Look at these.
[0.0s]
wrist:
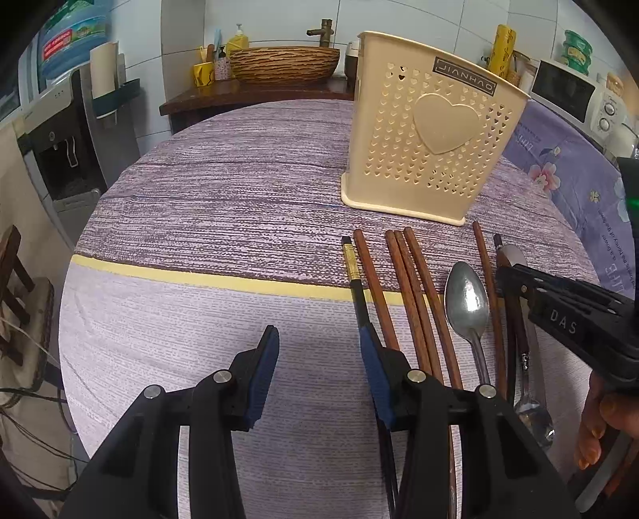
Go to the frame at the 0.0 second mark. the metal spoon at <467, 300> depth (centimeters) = 14.5
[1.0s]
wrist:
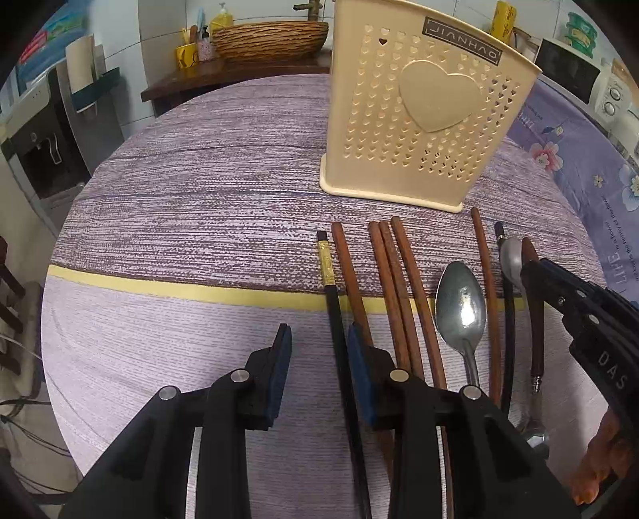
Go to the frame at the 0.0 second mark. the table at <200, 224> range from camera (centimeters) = 19.2
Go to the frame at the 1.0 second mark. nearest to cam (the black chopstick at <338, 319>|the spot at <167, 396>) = spot at <167, 396>
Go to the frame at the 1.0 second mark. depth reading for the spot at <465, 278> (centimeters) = 13.2
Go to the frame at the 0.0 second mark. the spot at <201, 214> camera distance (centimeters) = 19.8
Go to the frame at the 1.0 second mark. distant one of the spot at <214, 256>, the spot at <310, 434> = spot at <214, 256>
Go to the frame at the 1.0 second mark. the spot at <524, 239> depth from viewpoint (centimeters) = 12.6
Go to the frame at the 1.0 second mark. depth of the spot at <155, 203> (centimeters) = 17.5
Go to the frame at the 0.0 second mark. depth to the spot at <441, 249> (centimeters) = 19.8
